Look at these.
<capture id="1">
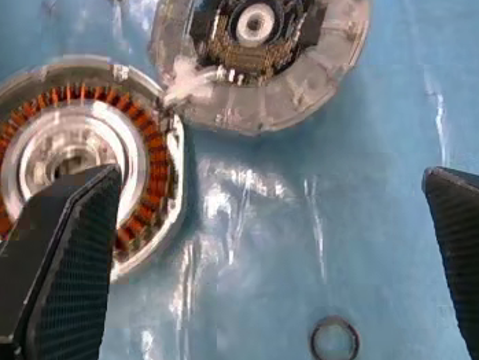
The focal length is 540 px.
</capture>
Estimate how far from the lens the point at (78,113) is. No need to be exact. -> Around 0.22 m.
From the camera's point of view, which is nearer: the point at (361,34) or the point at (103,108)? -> The point at (361,34).
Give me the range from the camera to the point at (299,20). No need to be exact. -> Around 0.20 m.
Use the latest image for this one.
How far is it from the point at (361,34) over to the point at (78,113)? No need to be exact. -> Around 0.12 m.
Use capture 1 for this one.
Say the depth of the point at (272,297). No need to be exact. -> Around 0.24 m.
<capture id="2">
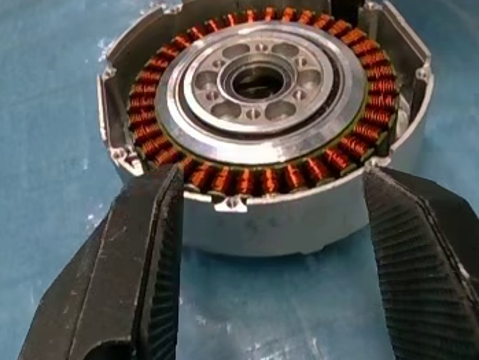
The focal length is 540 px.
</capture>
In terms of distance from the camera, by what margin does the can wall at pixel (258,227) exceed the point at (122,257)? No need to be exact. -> Around 0.06 m.
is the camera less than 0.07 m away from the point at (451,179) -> No.
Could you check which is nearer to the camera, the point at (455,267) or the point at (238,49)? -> The point at (455,267).
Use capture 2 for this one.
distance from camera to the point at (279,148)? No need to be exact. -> Around 0.14 m.
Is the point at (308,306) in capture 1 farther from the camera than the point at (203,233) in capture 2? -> Yes.
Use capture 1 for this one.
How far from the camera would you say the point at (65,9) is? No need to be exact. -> Around 0.26 m.
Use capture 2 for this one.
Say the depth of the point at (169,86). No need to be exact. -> Around 0.16 m.
